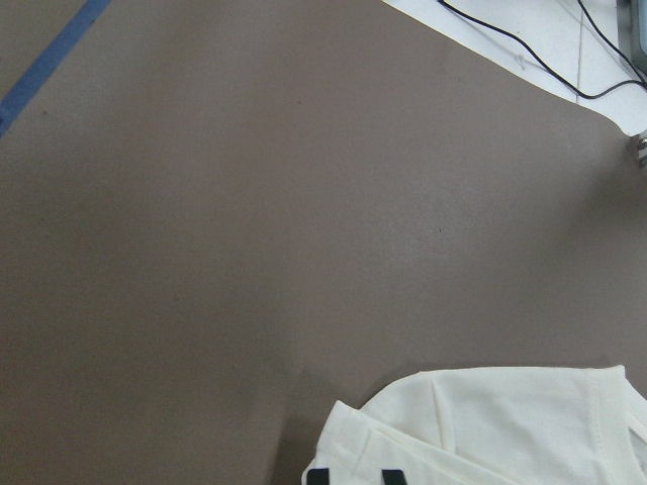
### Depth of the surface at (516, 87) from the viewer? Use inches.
Around 13.6 in.

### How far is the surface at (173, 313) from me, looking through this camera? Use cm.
Around 21.0 cm.

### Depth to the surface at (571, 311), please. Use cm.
Around 28.6 cm.

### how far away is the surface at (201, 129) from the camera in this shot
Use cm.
Around 24.8 cm.

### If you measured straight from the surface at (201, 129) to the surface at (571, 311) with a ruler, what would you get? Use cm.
Around 24.1 cm.

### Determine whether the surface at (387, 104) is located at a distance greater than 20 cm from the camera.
Yes.

